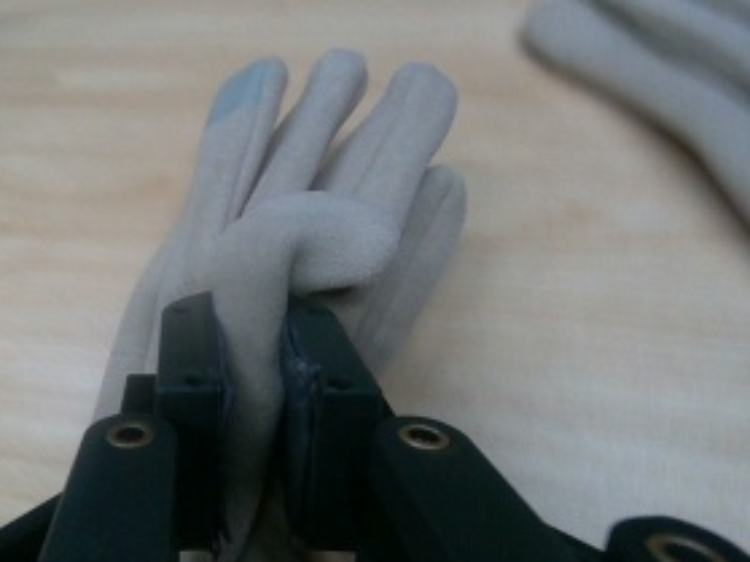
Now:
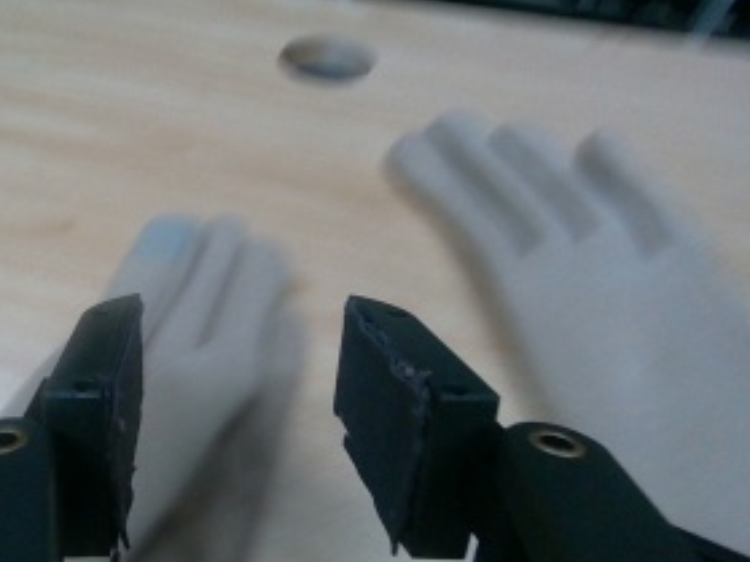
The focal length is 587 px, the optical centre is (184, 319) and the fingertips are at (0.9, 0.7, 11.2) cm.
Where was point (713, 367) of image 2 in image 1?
out of view
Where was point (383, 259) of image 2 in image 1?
[539, 155]
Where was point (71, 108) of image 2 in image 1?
[136, 57]
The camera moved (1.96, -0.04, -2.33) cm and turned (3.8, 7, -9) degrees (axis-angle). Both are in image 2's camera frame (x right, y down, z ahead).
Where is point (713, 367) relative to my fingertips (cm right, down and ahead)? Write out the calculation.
In image 1: out of view, so can't triangulate
Estimated depth ≈ 18.5 cm
Right of the camera ≈ 16.9 cm
Down from the camera ≈ 1.5 cm
From the fingertips = (right, down, depth) − fingertips = (16.9, 1.5, 18.5) − (0.9, 0.7, 11.2) = (16.0, 0.8, 7.3) cm
Is that point where the fingertips would close? no
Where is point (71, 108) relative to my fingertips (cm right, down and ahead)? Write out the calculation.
In image 1: (136, 57)
Lens distortion: small
Without the rotation = (136, 57) rotated by (-3.8, -7, 9) degrees = (104, 89)
Parallax in x = 104 − 71 = 33 px
Pixels from centre = 104 − 184 = -80 px
Depth = (focal length × move right − pixels from centre × move ahead) ÷ parallax = (587 × 1.96 − (-80) × (-2.33)) ÷ 33 = (1150.52 − 186.4) ÷ 33 = 964.12 ÷ 33 = 29.2 cm
Right of the camera = (x − centre x) × depth ÷ focal length = (71 − 184) × 29.2 ÷ 587 = -5.6 cm
Down from the camera = (y − centre y) × depth ÷ focal length = (108 − 319) × 29.2 ÷ 587 = -10.5 cm
From the fingertips = (right, down, depth) − fingertips = (-5.6, -10.5, 29.2) − (0.9, 0.7, 11.2) = (-6.5, -11.2, 18.0) cm
Is that point where the fingertips would close? no
